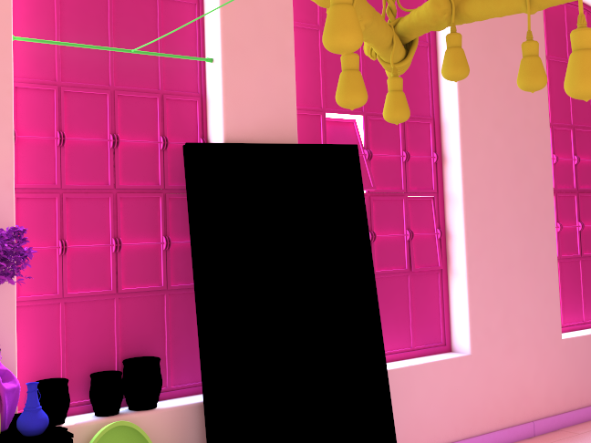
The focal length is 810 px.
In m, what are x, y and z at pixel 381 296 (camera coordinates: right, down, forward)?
(0.62, 0.54, 5.81)

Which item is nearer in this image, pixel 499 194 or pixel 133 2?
pixel 133 2

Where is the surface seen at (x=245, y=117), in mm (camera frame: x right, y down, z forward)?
(-304, -640, 4937)

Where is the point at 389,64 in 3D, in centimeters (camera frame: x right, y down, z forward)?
(37, -62, 315)

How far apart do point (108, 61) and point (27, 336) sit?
1600 mm

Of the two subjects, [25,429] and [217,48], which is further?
[217,48]

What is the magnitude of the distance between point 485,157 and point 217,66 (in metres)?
2.37

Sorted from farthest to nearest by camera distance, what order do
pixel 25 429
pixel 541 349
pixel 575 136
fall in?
pixel 575 136 > pixel 541 349 > pixel 25 429

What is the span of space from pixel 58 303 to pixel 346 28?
304 centimetres

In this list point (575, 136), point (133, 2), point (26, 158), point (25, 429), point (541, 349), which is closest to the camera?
point (25, 429)

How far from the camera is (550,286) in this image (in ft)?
21.6

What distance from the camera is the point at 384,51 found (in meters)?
3.01

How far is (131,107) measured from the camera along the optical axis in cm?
474

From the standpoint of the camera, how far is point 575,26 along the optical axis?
7293 mm

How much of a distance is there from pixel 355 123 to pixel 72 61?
6.95 ft

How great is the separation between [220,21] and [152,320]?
72.1 inches

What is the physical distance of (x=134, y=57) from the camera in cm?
476

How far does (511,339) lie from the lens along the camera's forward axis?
20.6ft

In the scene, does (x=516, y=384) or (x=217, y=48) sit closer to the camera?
(x=217, y=48)

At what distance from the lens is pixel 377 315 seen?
4.97 metres

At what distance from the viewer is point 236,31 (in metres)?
4.92

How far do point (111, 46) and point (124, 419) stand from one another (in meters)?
2.10

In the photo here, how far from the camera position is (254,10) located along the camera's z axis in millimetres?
5003
